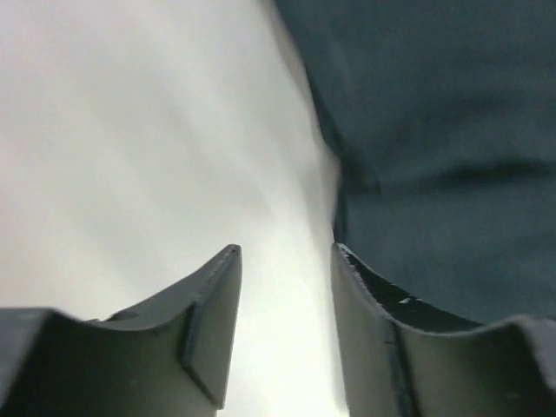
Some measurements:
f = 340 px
> Tell me the distance from the camera to pixel x=456, y=396. No need to be exact. Tell me briefly.
The picture puts pixel x=456, y=396 at a depth of 0.05m.
> From this vantage point, how far off is pixel x=354, y=209? No need to be exact. Tell me briefly.
Pixel x=354, y=209 is at a depth of 0.19m.
> Compute the depth of pixel x=247, y=199 in camera coordinates. No need to be exact. Tell me briefly.
Measured from the camera, pixel x=247, y=199 is 0.20m away.
> Is pixel x=420, y=27 more remote from the camera than pixel x=128, y=281?
no
> If I'm looking through this camera, how far away is pixel x=501, y=192? No need to be exact. Tell me briefly.
From the lens, pixel x=501, y=192 is about 0.19m away.
> Depth estimate for pixel x=480, y=182, please. No need to be exact. Tell me briefly.
The depth of pixel x=480, y=182 is 0.19m.
